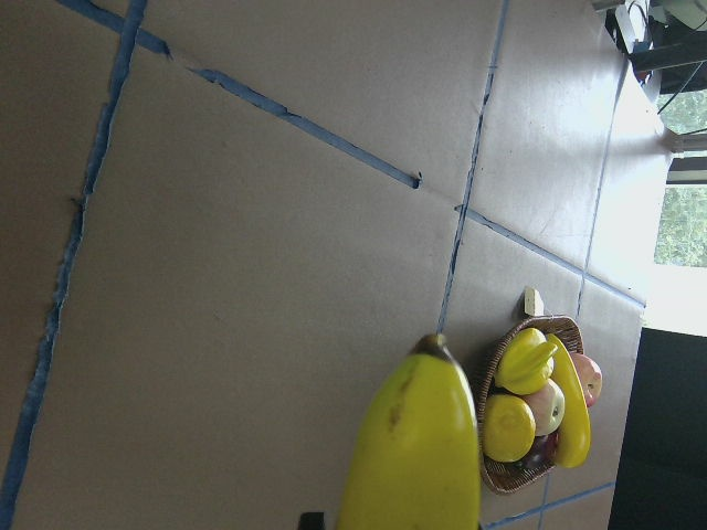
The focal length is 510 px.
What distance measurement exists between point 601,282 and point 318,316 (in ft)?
2.30

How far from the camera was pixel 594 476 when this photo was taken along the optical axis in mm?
1028

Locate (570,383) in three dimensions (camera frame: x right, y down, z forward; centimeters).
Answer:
(28.4, 15.2, 67.4)

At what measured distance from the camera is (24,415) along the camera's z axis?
29.2 cm

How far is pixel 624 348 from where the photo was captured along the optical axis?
1.08 m

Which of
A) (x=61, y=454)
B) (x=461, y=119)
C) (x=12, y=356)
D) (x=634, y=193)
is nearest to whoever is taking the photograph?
(x=12, y=356)

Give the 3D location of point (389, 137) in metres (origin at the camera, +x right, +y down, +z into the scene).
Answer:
(0.034, -0.125, 0.492)

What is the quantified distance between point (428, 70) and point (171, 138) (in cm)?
29.4

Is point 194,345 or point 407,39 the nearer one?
point 194,345

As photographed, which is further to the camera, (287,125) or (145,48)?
(287,125)

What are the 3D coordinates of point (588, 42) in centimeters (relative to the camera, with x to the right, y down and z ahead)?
(36.8, -35.5, 80.5)

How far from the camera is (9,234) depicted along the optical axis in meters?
0.28

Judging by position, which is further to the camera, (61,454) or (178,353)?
(178,353)

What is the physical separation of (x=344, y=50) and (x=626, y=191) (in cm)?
78.1

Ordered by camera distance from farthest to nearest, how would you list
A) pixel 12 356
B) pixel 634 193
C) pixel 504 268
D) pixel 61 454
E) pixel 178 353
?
1. pixel 634 193
2. pixel 504 268
3. pixel 178 353
4. pixel 61 454
5. pixel 12 356

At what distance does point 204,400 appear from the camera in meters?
0.38

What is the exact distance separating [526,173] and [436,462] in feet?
2.08

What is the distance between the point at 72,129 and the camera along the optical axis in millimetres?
296

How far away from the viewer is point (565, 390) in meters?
0.67

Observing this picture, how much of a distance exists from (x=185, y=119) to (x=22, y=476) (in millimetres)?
238

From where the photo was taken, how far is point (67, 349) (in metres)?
0.31

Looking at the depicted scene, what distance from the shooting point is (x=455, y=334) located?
610 millimetres

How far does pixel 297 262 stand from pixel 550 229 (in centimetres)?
48.8
